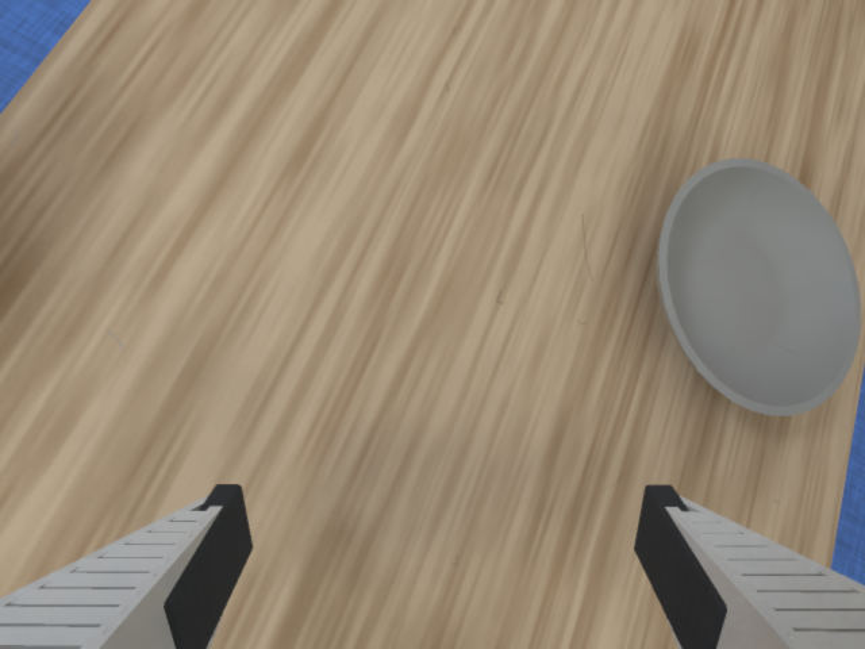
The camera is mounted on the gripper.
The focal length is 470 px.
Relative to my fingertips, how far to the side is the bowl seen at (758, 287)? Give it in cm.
12 cm right.
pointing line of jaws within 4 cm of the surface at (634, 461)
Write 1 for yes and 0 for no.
0
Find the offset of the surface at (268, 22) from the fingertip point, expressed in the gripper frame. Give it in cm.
Move the gripper 5 cm left, 11 cm up and 8 cm forward.
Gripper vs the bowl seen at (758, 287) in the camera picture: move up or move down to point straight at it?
Shift up.
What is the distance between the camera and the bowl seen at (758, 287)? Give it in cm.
It's about 17 cm away.
